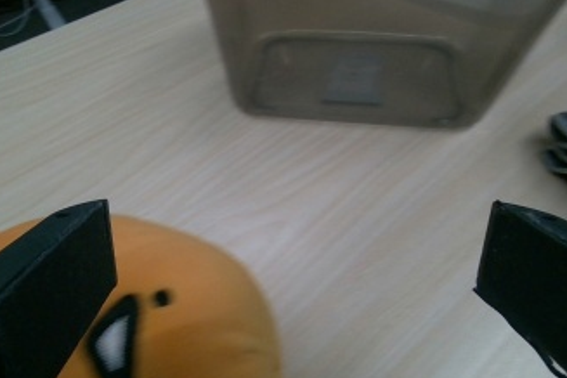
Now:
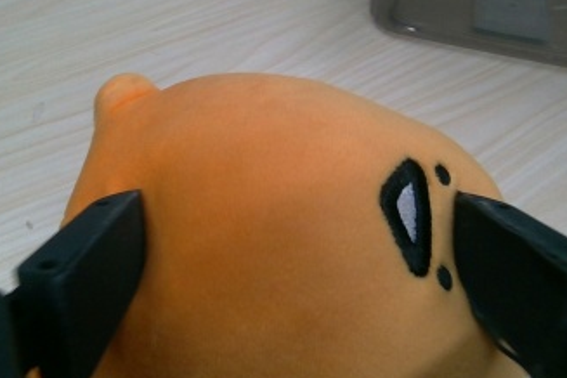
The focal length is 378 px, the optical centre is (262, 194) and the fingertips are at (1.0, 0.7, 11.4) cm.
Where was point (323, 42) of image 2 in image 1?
[194, 132]
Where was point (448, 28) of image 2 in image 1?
[299, 104]
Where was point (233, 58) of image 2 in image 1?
[115, 160]
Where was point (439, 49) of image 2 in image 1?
[293, 123]
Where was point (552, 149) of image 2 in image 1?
[383, 202]
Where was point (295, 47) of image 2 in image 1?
[169, 142]
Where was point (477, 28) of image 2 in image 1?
[324, 100]
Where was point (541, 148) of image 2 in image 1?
[374, 202]
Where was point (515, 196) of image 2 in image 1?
[352, 251]
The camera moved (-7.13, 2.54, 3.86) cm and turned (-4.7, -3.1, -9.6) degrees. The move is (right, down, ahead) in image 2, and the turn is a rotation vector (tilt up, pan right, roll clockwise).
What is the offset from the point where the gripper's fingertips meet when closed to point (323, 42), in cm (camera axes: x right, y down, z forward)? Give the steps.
In image 1: (194, 132)
Lens distortion: small
Corrected for the turn = (194, 132) rotated by (4.7, 3.1, 9.6) degrees = (228, 91)
Parallax in x = 228 - 323 = -95 px
Pixels from centre = 228 - 262 = -34 px
Depth = (focal length · move right - pixels from centre · move ahead) / parallax = (378 · (-7.13) - (-34) · 3.86) / (-95) = (-2695.14 - (-131.24)) / (-95) = -2563.9 / (-95) = 27.0 cm
Right of the camera = (x - centre x) · depth / focal length = (323 - 262) · 27.0 / 378 = 4.4 cm
Down from the camera = (y - centre y) · depth / focal length = (42 - 194) · 27.0 / 378 = -10.9 cm
From the fingertips = (right, down, depth) - fingertips = (4.4, -10.9, 27.0) - (1.0, 0.7, 11.4) = (3.4, -11.6, 15.6) cm
Between the fingers? no
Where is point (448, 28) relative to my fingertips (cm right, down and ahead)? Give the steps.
In image 1: (299, 104)
Lens distortion: small
Corrected for the turn = (299, 104) rotated by (4.7, 3.1, 9.6) degrees = (338, 79)
Parallax in x = 338 - 448 = -110 px
Pixels from centre = 338 - 262 = 76 px
Depth = (focal length · move right - pixels from centre · move ahead) / parallax = (378 · (-7.13) - 76 · 3.86) / (-110) = (-2695.14 - 293.36) / (-110) = -2988.5 / (-110) = 27.2 cm
Right of the camera ≈ 13.5 cm
Down from the camera ≈ -12.1 cm
From the fingertips = (right, down, depth) - fingertips = (13.5, -12.1, 27.2) - (1.0, 0.7, 11.4) = (12.5, -12.8, 15.8) cm
Between the fingers? no
